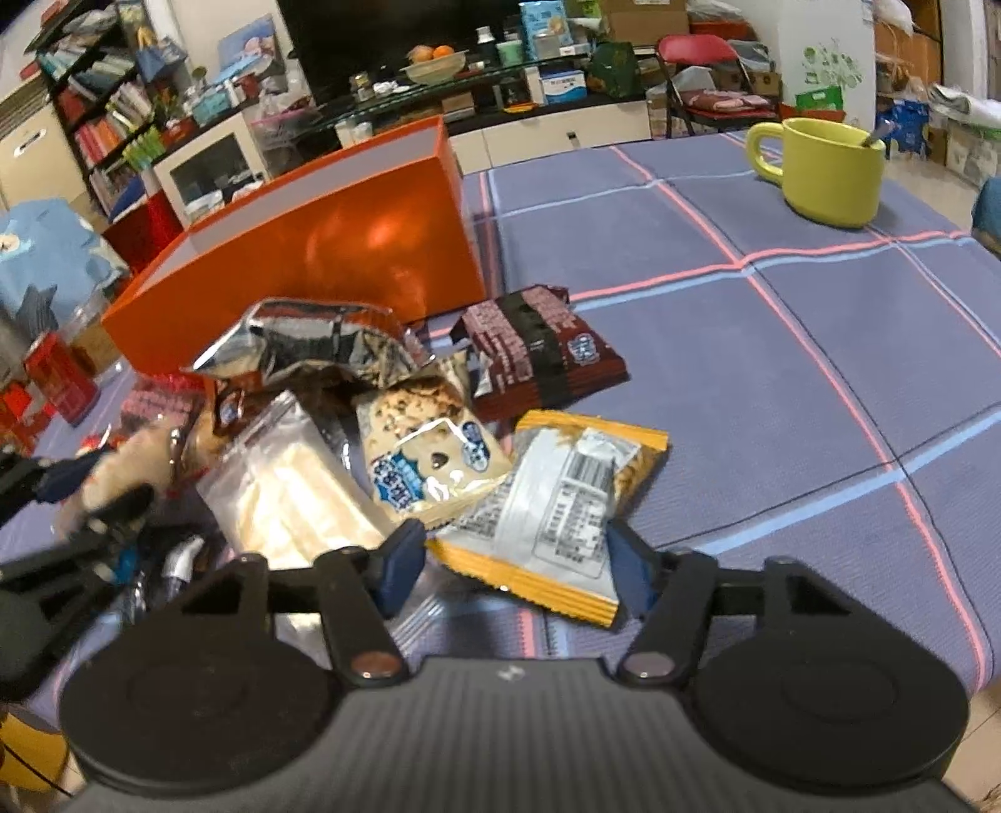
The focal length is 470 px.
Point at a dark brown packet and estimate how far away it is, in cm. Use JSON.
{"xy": [537, 349], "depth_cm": 20.9}
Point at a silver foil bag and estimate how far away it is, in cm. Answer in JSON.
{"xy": [313, 344], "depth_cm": 20.4}
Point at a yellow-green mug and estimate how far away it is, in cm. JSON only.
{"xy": [826, 168], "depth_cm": 25.5}
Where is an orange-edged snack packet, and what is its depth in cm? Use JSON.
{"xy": [557, 506], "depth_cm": 13.7}
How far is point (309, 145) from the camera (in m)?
1.458
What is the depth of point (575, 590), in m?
0.128
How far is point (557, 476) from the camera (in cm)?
14.2
